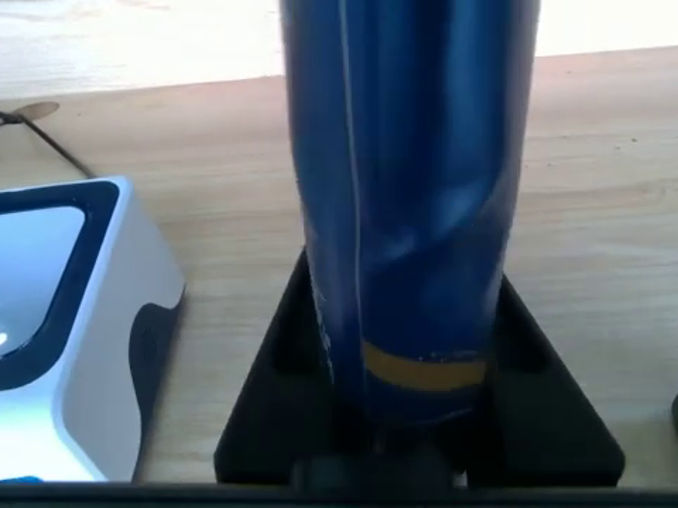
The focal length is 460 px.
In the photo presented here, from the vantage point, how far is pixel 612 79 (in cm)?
36.6

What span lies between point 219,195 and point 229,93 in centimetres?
16.7

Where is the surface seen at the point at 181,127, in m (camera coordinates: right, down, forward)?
(-0.129, -0.104, 0.383)

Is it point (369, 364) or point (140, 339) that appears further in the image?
point (140, 339)

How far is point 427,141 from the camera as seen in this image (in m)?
0.048

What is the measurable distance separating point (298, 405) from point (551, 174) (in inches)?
10.22

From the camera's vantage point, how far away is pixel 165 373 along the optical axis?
200 millimetres

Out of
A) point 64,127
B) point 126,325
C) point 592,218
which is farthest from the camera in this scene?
point 64,127

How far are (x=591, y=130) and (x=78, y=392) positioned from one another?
335 millimetres

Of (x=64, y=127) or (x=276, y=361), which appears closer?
(x=276, y=361)

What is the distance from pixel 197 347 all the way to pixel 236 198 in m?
0.116

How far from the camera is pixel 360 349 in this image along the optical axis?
0.218ft

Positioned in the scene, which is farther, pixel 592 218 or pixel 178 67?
pixel 178 67

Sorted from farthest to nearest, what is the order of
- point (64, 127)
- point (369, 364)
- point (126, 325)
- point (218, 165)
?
point (64, 127), point (218, 165), point (126, 325), point (369, 364)

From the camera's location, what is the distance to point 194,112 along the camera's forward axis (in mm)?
404

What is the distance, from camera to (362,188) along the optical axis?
52 mm

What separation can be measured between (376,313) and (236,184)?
26.2 centimetres

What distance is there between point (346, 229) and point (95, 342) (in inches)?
4.78

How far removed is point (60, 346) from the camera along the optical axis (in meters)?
0.137

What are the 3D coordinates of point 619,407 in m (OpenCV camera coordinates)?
(0.105, 0.058, 0.167)

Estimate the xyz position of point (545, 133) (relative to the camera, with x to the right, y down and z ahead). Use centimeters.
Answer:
(14.6, -8.5, 31.7)

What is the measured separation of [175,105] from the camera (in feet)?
1.372

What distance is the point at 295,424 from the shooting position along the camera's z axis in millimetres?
72
